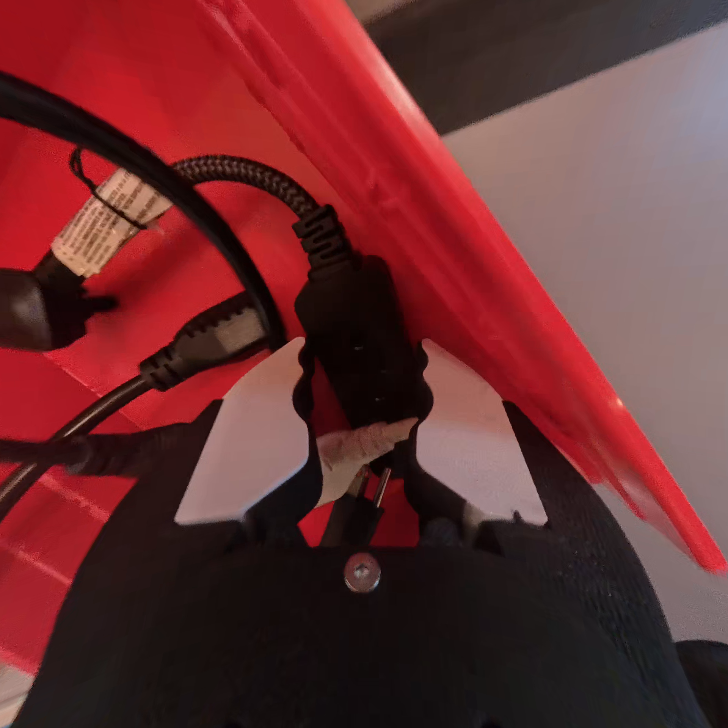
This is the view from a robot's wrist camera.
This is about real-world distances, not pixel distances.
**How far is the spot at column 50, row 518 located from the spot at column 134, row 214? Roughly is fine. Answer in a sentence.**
They're about 0.14 m apart.

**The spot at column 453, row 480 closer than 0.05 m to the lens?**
nope

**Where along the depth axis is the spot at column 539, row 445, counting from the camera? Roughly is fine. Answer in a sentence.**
It's roughly 0.08 m from the lens.

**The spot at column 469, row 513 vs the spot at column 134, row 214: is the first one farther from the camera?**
nope

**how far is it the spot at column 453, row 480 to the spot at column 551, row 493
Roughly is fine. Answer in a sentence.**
My estimate is 0.02 m.

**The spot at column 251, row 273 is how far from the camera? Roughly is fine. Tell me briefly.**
Close to 0.11 m.

